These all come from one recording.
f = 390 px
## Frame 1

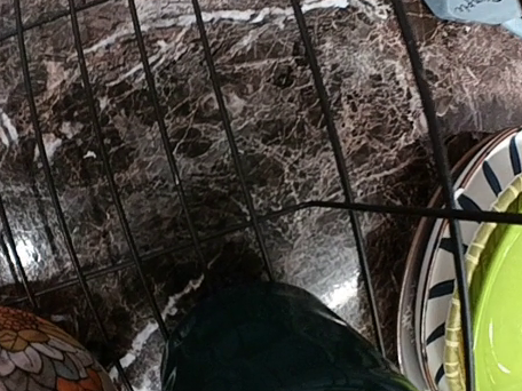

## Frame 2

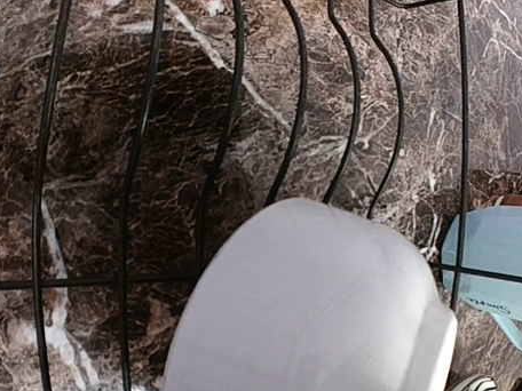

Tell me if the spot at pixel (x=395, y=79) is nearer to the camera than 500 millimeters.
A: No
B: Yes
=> B
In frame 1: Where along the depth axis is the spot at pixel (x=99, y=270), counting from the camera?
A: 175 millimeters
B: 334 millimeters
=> A
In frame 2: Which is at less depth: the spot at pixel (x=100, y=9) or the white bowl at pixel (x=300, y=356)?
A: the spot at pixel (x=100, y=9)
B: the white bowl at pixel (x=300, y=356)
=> B
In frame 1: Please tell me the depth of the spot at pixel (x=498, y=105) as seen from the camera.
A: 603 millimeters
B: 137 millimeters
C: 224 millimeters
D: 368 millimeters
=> C
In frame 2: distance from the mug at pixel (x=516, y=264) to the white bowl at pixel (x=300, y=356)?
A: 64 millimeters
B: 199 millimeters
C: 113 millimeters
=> B
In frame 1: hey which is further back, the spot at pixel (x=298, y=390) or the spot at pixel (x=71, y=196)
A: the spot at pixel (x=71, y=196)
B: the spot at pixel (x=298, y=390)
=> A
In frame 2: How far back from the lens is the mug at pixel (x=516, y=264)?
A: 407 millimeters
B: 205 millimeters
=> B
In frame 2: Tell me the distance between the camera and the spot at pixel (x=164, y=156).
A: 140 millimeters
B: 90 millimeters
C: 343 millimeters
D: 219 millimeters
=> A
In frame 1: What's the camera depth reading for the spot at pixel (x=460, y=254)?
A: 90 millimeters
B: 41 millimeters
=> A
